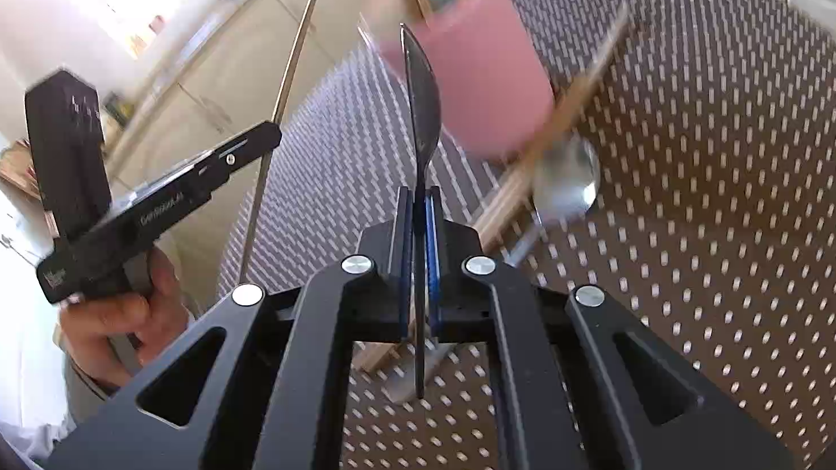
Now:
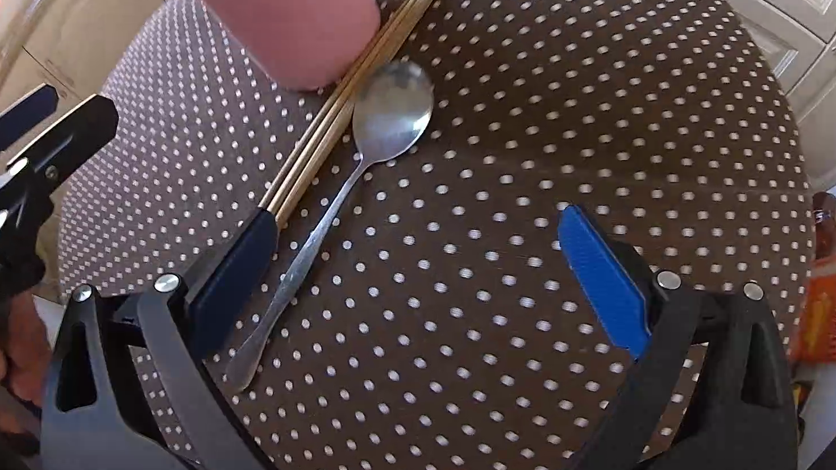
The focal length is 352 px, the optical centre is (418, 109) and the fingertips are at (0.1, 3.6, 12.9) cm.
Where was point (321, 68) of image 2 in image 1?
[508, 142]
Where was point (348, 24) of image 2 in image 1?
[528, 105]
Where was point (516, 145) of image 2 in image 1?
[663, 209]
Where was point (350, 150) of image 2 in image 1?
[530, 213]
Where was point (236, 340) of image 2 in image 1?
[403, 359]
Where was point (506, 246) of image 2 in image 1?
[649, 298]
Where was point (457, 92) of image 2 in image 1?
[620, 168]
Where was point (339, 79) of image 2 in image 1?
[519, 148]
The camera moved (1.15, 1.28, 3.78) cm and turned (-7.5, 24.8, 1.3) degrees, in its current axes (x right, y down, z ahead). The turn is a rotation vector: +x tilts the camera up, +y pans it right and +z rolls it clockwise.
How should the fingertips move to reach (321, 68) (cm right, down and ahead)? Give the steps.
In image 1: (508, 142)
Lens distortion: too large to triangulate
Depth ≈ 18.0 cm
Right of the camera ≈ -5.1 cm
Down from the camera ≈ -2.2 cm
Offset = (right, down, depth) - fingertips = (-5.1, -2.2, 18.0) - (0.1, 3.6, 12.9) = (-5.2, -5.8, 5.1) cm
Between the fingers? no
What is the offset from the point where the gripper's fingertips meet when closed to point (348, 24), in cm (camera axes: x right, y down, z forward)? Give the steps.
In image 1: (528, 105)
Lens distortion: too large to triangulate
Depth ≈ 17.2 cm
Right of the camera ≈ -3.6 cm
Down from the camera ≈ -4.3 cm
Offset = (right, down, depth) - fingertips = (-3.6, -4.3, 17.2) - (0.1, 3.6, 12.9) = (-3.7, -7.9, 4.3) cm
Between the fingers? no
